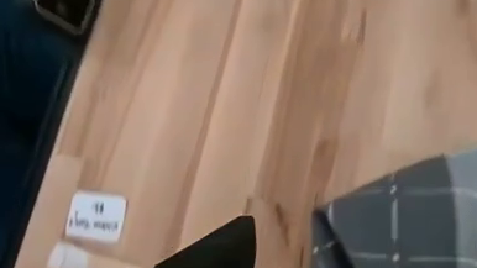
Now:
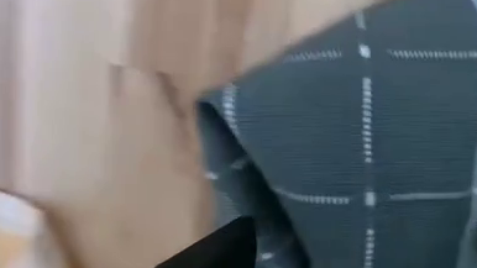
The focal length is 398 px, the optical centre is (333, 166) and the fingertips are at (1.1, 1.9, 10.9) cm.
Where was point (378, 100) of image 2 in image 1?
[401, 210]
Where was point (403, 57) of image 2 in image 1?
[413, 191]
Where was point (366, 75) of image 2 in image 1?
[395, 199]
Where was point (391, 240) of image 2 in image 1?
out of view
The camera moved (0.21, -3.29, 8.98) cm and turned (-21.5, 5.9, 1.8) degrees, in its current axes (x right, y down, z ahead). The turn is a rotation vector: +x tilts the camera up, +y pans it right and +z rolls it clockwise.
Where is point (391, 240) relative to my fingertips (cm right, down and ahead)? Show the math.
Match in image 1: out of view, so can't triangulate
Depth by eye ≈ 10.9 cm
Right of the camera = (x - centre x) * depth / focal length = (391 - 333) * 10.9 / 398 = 1.6 cm
Down from the camera = (y - centre y) * depth / focal length = (240 - 166) * 10.9 / 398 = 2.0 cm
Offset = (right, down, depth) - fingertips = (1.6, 2.0, 10.9) - (1.1, 1.9, 10.9) = (0.5, 0.1, 0.0) cm
Between the fingers? yes
